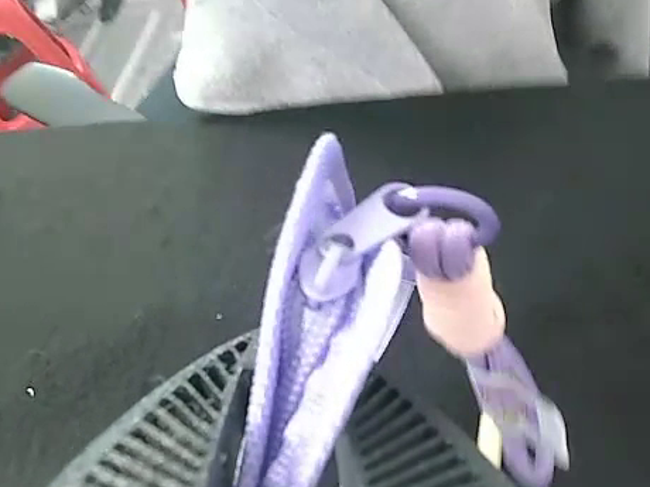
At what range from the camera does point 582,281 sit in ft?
1.176

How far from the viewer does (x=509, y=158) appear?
416 mm

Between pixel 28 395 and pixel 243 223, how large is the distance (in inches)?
7.74

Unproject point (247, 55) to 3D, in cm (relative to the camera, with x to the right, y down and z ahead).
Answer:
(-5.9, -14.4, 49.2)

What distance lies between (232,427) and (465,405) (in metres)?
0.264

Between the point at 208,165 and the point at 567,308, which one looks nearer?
the point at 567,308

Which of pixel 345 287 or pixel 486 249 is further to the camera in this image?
pixel 486 249

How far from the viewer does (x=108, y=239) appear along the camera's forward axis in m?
0.516

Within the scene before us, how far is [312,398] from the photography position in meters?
0.109

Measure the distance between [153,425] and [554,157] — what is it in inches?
14.11

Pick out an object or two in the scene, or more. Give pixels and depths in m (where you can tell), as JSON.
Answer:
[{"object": "purple fabric", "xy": [304, 383], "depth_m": 0.113}, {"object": "grey cushion", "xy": [376, 4], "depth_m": 0.454}, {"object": "pink charm", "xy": [461, 307]}]

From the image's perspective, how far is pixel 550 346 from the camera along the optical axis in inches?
13.64

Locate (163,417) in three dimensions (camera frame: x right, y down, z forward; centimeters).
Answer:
(-2.6, 2.7, 10.1)

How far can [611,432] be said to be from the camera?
0.315 meters

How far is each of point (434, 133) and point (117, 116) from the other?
0.336 metres

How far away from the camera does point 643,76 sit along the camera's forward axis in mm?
410

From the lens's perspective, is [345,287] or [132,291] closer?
[345,287]

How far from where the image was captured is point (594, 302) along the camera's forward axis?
350 mm
